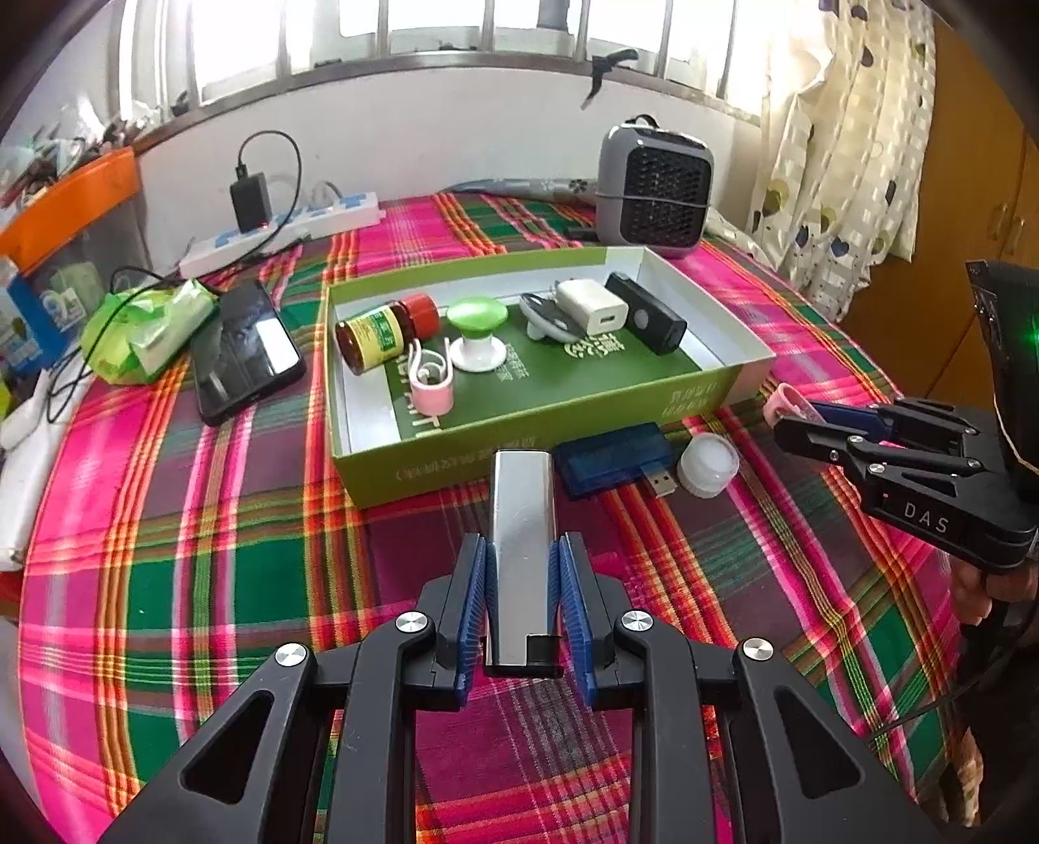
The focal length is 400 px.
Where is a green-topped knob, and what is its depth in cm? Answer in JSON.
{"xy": [478, 332], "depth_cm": 20.1}
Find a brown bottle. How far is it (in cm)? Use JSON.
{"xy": [377, 332], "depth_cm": 19.5}
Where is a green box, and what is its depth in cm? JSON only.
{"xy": [455, 455], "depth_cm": 15.3}
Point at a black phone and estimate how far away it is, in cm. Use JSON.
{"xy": [247, 351], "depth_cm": 21.3}
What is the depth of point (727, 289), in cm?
32.6
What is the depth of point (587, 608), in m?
0.079
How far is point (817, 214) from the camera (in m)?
0.503
